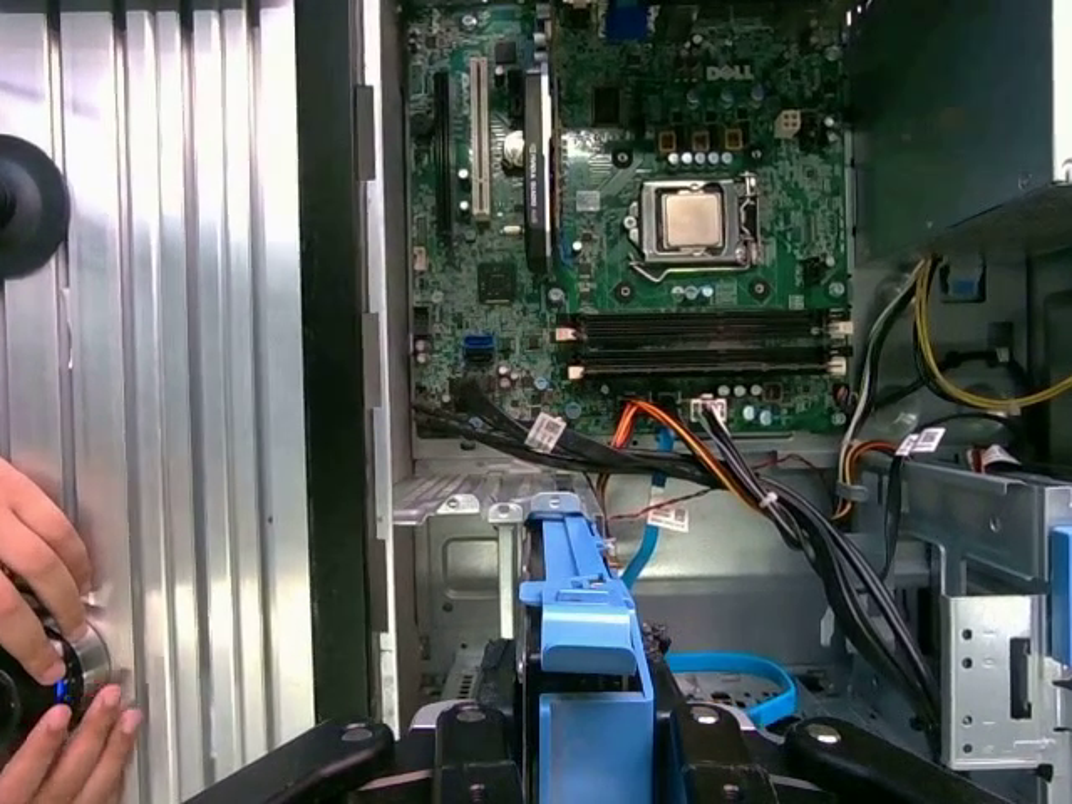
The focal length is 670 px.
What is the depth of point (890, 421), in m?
0.38
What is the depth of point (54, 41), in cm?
39.2
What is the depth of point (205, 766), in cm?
40.2
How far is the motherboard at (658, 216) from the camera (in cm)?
37.4
